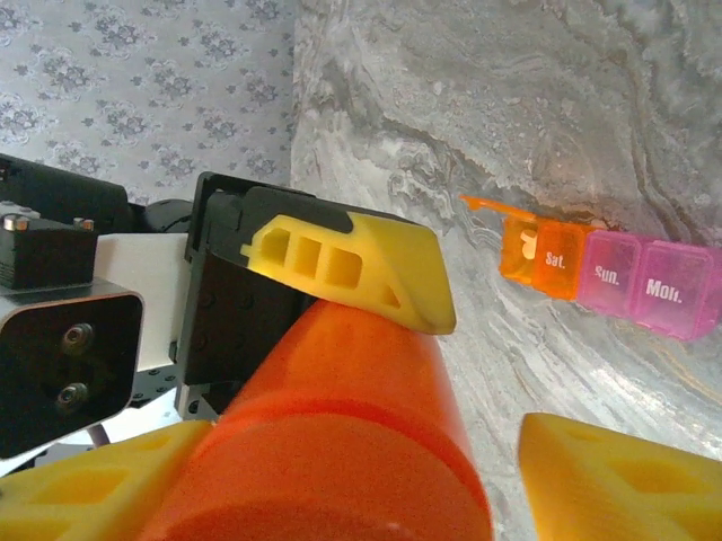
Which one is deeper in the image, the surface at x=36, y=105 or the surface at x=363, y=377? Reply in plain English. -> Between the surface at x=363, y=377 and the surface at x=36, y=105, the greater distance from the camera belongs to the surface at x=36, y=105.
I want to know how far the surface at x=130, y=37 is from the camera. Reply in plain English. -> The scene depth at the surface at x=130, y=37 is 0.589 meters.
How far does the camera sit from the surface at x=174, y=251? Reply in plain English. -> The surface at x=174, y=251 lies at roughly 0.163 meters from the camera.
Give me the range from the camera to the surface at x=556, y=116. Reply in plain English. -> The distance from the camera to the surface at x=556, y=116 is 0.254 meters.
